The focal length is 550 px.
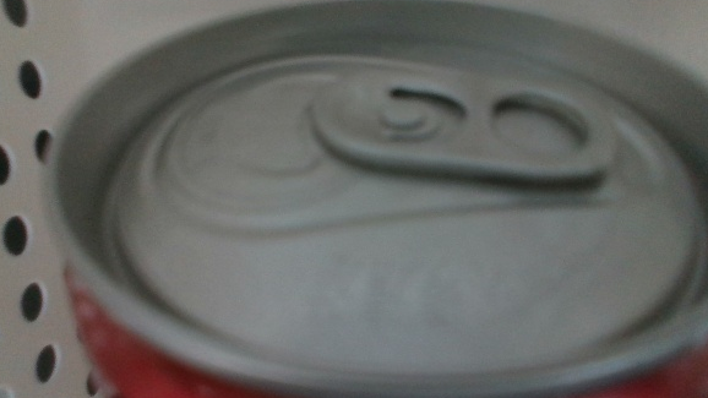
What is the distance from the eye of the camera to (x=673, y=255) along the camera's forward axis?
132mm

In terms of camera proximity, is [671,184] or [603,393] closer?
[603,393]

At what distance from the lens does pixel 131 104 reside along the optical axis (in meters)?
0.14

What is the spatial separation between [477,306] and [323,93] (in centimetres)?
6.8

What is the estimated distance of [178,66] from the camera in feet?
0.47

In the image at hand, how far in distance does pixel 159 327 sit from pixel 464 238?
0.07 m

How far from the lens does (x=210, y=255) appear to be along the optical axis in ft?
0.45

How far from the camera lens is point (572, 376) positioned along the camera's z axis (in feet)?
0.28

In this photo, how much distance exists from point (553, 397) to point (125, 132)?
11.4 centimetres

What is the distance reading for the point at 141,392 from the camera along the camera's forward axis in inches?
3.44

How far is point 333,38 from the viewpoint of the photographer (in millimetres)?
147

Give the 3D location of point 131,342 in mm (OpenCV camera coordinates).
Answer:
(-52, 34, 131)

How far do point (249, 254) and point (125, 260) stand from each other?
30 millimetres

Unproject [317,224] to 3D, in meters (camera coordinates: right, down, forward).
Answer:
(-0.009, 0.006, 0.138)

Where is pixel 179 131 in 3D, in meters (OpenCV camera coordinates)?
(-0.045, -0.017, 0.145)

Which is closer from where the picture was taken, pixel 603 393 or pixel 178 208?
pixel 603 393

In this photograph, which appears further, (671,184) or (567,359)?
(671,184)

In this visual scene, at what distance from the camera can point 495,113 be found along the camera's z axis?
0.480 ft

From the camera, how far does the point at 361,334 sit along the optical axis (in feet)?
0.43

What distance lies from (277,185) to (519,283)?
2.54 inches

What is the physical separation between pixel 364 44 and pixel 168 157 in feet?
0.19
